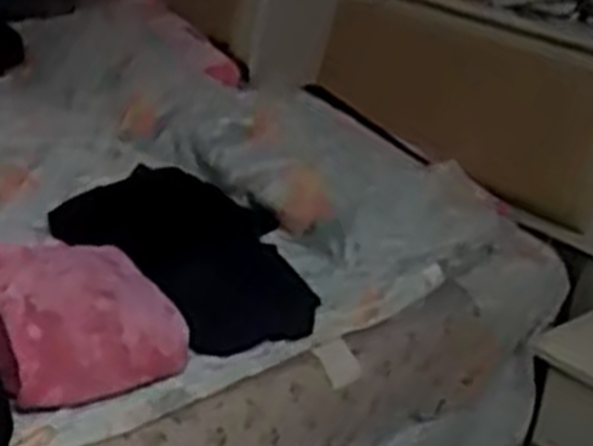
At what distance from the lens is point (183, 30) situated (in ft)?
9.46

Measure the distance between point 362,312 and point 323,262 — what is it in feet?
0.65

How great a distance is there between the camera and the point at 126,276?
1670 millimetres

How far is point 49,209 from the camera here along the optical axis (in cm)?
198.4

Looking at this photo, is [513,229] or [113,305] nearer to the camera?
[113,305]

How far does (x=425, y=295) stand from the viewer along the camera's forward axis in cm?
183.2

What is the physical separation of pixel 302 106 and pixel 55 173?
0.56 m

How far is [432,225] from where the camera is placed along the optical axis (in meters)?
1.91

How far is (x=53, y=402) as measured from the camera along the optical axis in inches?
54.22

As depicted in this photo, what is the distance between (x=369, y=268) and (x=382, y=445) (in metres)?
0.30

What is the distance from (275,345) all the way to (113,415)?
0.30 meters

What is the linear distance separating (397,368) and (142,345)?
0.45m

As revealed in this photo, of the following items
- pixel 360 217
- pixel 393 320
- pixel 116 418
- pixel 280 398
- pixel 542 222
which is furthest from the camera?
pixel 542 222

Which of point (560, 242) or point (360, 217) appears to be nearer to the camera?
point (360, 217)

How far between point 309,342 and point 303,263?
27.5 centimetres

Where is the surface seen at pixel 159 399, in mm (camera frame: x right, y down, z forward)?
(-189, 243, 1450)

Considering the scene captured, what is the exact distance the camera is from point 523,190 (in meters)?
2.50

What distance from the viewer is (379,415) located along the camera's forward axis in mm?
1696

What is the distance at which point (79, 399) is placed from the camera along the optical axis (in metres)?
1.40

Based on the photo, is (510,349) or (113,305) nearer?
(113,305)

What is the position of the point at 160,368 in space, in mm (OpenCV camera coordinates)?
(-193, 207, 1501)

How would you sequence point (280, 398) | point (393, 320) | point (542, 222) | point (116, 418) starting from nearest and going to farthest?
point (116, 418), point (280, 398), point (393, 320), point (542, 222)

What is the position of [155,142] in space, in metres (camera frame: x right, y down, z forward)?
(-0.293, -0.168, 2.194)
